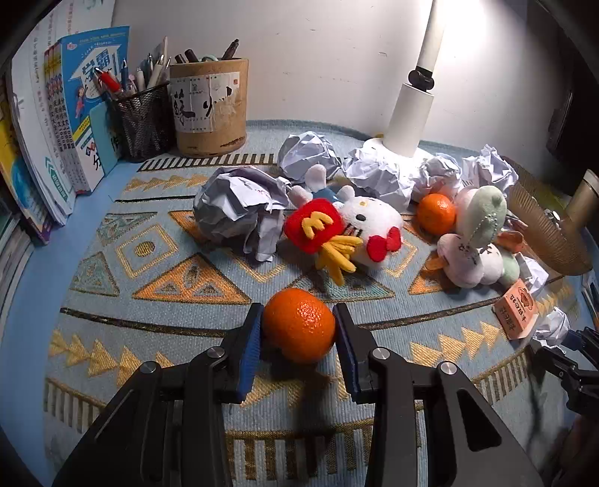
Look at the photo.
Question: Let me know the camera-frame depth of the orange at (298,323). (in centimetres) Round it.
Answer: Roughly 10 cm from the viewpoint.

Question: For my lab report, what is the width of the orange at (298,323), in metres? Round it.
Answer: Probably around 0.04 m.

